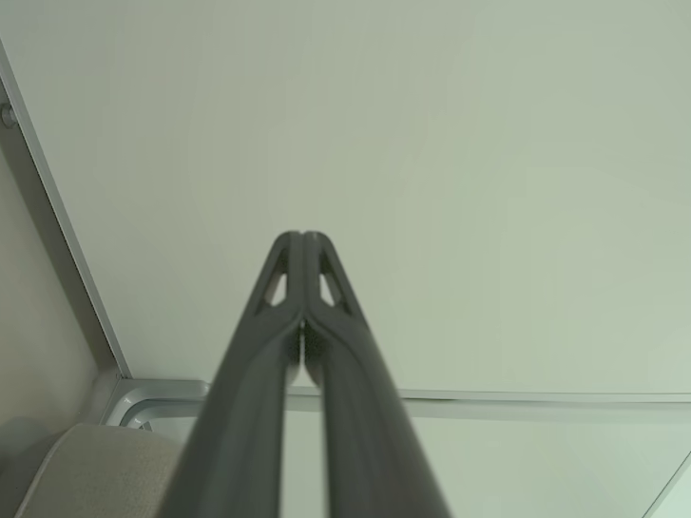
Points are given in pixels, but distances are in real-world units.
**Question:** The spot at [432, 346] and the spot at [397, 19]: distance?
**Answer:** 556 mm.

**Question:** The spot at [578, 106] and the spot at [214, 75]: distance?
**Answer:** 454 mm.

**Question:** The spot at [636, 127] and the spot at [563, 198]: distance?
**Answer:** 121 mm.

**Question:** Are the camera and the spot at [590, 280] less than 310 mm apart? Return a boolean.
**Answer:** False

